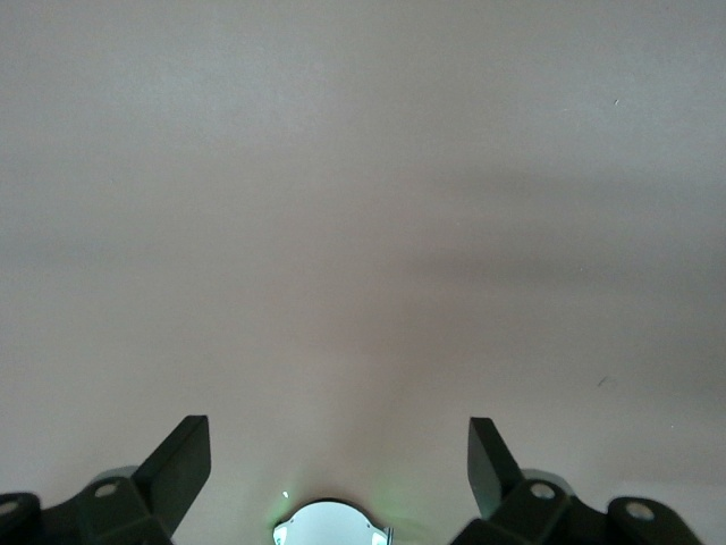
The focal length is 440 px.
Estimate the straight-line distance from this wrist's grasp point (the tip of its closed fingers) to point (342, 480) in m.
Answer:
0.595

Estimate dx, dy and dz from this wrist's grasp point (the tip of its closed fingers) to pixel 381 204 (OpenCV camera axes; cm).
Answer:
(2.9, -15.3, 39.1)

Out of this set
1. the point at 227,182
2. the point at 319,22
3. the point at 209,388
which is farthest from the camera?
the point at 209,388

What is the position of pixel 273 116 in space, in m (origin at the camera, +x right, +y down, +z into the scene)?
(-0.111, -0.193, 0.526)

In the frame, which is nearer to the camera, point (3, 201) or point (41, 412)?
point (3, 201)

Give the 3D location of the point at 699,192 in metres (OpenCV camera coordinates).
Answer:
(0.414, -0.106, 0.542)

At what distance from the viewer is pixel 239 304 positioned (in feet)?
1.985

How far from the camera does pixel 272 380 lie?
2.108ft

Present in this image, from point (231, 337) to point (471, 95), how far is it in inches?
17.54

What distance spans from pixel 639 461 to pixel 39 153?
950 mm

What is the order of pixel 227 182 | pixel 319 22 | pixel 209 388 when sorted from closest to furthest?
pixel 319 22 < pixel 227 182 < pixel 209 388

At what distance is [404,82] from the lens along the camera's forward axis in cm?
51.0

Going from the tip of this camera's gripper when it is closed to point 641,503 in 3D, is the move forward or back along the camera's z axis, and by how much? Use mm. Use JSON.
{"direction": "back", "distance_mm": 67}

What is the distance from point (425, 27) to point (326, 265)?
305mm

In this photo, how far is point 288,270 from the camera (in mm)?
587

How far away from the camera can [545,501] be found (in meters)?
0.100

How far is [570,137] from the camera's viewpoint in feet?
1.723

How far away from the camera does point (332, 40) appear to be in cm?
49.8

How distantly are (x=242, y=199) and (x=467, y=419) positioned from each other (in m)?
0.450

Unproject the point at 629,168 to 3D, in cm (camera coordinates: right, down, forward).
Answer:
(32.2, -13.3, 53.5)

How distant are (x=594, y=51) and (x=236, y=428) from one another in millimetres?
693

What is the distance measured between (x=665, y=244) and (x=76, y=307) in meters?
0.800

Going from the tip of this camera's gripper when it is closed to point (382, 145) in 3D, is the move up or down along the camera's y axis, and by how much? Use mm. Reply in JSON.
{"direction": "up", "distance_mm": 221}

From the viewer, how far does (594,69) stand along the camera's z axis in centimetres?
50.2

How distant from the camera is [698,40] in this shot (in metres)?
0.490

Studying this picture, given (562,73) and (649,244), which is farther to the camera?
(649,244)

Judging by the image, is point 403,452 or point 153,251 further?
point 403,452
